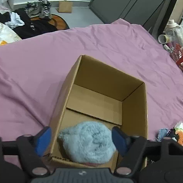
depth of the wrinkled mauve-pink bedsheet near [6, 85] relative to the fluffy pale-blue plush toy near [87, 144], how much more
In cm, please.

4.4

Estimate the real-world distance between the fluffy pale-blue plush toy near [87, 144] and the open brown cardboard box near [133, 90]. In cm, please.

17.3

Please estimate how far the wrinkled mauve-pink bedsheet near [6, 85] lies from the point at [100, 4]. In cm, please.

153.8

